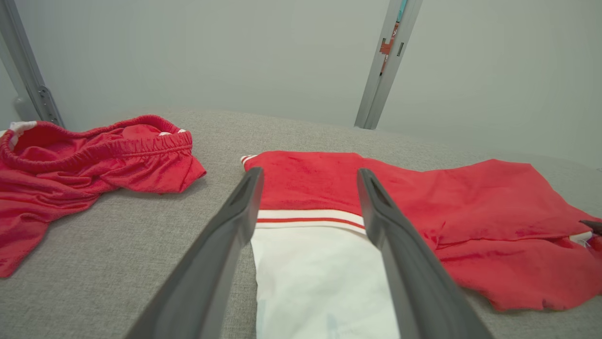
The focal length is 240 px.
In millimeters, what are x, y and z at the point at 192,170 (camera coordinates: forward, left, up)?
(233, 107, -1)

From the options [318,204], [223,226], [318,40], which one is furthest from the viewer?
[318,40]

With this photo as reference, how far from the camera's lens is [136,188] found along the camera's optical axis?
0.22 metres

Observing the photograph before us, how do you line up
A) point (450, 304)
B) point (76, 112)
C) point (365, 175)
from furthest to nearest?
point (76, 112) → point (365, 175) → point (450, 304)

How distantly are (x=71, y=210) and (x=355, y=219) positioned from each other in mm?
243

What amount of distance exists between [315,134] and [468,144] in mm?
674

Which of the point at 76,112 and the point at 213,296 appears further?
the point at 76,112

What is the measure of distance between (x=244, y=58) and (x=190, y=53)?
5.70 inches

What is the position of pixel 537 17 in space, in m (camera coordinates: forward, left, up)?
(0.562, -0.617, 0.398)

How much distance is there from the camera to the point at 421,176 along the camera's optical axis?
272 millimetres

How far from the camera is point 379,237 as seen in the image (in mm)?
79

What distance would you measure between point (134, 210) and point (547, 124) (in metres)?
1.12

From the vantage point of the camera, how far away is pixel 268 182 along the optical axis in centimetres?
23.1

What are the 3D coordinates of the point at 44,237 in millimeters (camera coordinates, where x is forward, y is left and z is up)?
(181, 206, -55)

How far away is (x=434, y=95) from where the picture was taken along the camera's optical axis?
0.69m

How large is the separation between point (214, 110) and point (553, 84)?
0.96 m

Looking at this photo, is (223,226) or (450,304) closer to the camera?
(450,304)

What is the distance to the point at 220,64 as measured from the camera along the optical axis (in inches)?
25.26

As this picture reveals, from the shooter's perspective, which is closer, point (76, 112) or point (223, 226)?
point (223, 226)

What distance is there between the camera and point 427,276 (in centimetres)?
6.1

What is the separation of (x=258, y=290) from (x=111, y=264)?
4.39 inches

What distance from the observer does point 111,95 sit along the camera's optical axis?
69.1 centimetres

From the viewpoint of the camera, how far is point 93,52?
0.62 meters
